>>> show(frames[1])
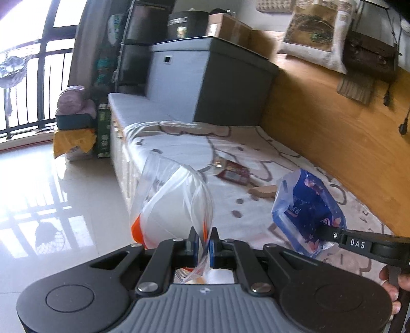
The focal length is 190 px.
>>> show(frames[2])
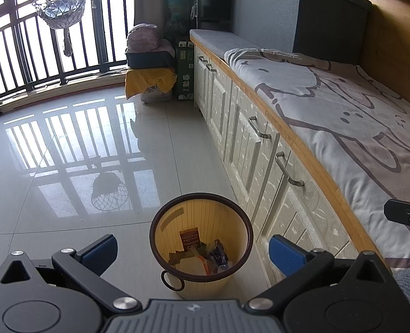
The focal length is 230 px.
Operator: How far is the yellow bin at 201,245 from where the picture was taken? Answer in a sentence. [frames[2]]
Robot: The yellow bin at 201,245 sits about 66.8 cm away.
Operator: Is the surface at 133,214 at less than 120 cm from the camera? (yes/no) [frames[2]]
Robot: yes
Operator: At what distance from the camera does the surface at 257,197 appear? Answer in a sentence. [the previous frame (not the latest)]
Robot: Its depth is about 41.3 cm.
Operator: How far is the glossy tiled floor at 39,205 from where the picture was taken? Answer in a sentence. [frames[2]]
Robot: It's about 85.3 cm away.
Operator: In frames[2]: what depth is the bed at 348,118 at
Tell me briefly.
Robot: Estimated at 39.2 cm.
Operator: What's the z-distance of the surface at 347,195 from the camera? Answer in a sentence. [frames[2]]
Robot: It's about 26.3 cm away.
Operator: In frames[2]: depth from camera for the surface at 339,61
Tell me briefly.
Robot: Roughly 72.4 cm from the viewpoint.
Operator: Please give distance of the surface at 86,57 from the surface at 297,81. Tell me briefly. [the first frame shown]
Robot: About 161.8 cm, straight-line.
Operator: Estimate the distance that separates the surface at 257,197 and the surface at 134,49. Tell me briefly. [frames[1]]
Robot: roughly 119.2 cm
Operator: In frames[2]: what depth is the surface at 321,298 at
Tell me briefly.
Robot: Depth: 5.5 cm.
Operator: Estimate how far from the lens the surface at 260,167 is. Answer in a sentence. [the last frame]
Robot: It's about 62.5 cm away.
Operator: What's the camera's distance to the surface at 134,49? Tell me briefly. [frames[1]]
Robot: Roughly 93.7 cm from the viewpoint.
